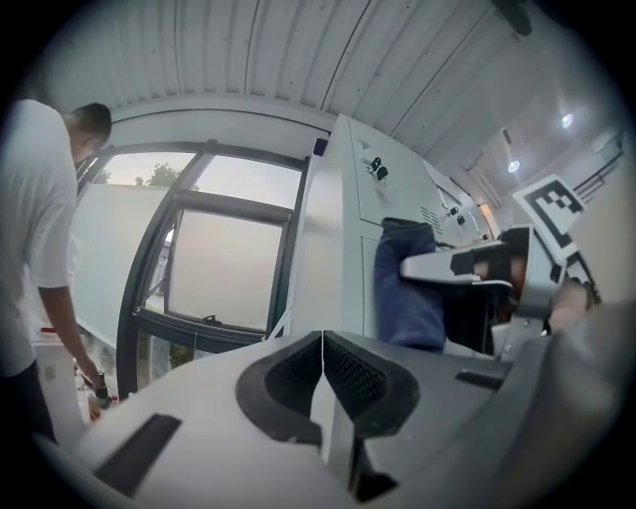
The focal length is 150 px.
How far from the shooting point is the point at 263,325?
2.997 feet

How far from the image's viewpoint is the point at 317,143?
0.507m

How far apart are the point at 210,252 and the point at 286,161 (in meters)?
1.054

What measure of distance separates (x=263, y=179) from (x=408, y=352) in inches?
56.42

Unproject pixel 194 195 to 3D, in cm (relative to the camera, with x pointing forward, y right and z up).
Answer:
(83.9, -89.4, 43.0)

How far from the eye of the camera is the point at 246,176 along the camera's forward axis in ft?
3.756

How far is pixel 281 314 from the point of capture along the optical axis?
76.1 centimetres

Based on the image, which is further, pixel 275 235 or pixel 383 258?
pixel 275 235

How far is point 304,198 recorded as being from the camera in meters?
0.967

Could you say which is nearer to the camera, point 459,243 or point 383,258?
point 383,258

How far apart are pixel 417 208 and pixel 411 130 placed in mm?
1596

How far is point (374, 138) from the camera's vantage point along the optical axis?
376 mm

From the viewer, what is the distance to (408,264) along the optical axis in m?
0.142

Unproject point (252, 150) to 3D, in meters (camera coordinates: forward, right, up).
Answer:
(1.203, -0.649, 1.017)

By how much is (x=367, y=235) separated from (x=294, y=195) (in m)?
1.128

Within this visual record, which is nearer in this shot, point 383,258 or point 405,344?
point 405,344

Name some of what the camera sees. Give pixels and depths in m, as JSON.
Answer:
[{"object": "cloth", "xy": [407, 279], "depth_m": 0.143}]

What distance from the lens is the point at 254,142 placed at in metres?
1.136
